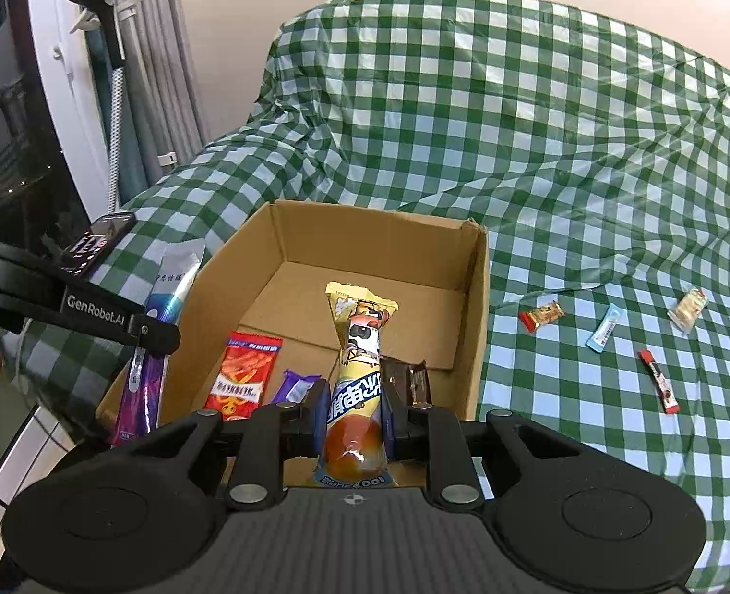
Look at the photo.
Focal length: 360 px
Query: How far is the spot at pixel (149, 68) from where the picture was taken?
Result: Approximately 67.2cm
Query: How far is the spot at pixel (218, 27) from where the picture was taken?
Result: Approximately 73.4cm
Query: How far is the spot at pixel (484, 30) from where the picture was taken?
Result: Approximately 49.4cm
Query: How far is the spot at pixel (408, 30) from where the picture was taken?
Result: Approximately 53.3cm
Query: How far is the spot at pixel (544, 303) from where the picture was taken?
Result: Approximately 47.0cm
